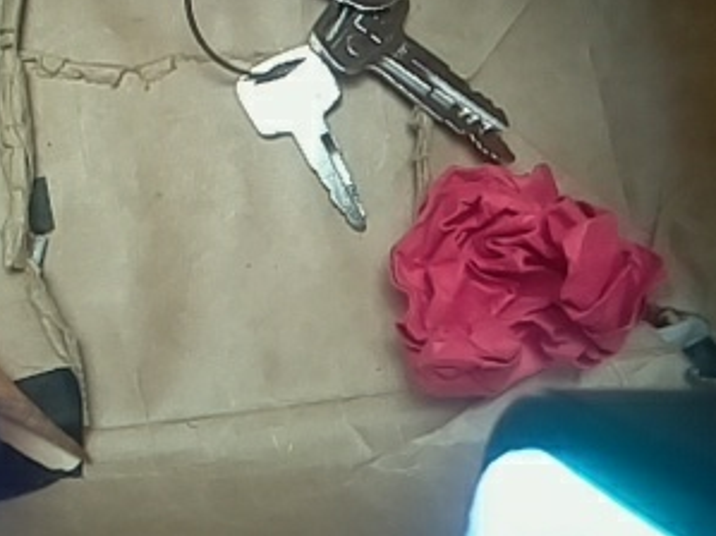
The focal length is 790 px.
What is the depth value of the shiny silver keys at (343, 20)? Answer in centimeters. 21
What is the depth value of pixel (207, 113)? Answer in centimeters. 20
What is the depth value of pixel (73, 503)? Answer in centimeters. 17
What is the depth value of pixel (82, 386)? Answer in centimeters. 18
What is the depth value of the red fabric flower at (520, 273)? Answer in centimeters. 19
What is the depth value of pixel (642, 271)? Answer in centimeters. 18
